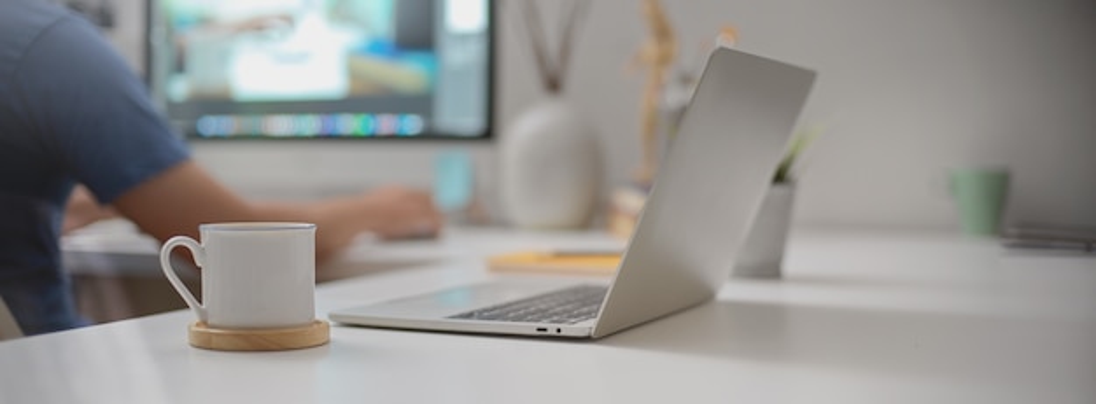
Question: From the camera, how far is the laptop keyboard? I need it in centimetres. Tell me briefly.
Answer: 143 centimetres from the camera.

Question: Depth of the white vase at (x=548, y=168) from the viewer? I need it in centimetres. Tell me briefly.
Answer: Close to 255 centimetres.

Question: Say how much deeper point (x=823, y=212) sits than the wooden coaster at (x=259, y=338). I need it in centimetres. Tell me briefly.
Answer: 137 centimetres more distance.

Question: The open laptop further away than the green cup?
Answer: No.

Question: distance between point (x=548, y=21) and the laptop keyboard at (x=545, y=306)? I need it in centimetres. Answer in a sentence.
Answer: My estimate is 139 centimetres.

